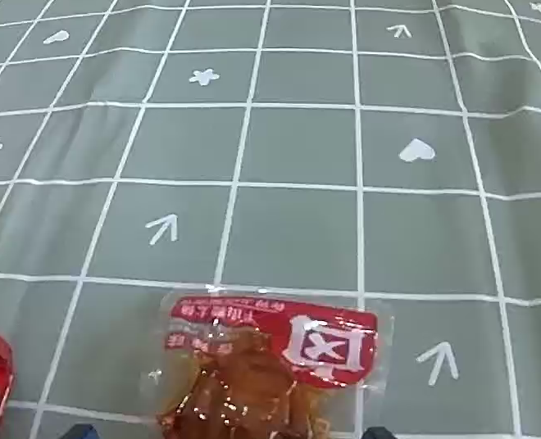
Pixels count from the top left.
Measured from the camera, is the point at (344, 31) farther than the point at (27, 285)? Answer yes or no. Yes
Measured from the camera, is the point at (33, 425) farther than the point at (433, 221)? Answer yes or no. No
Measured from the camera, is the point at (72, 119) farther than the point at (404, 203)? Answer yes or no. Yes
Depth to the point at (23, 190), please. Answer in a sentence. That's 24 cm.
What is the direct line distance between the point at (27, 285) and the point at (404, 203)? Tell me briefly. Straight line: 14 cm.
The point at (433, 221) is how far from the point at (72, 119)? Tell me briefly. Somewhere around 17 cm.
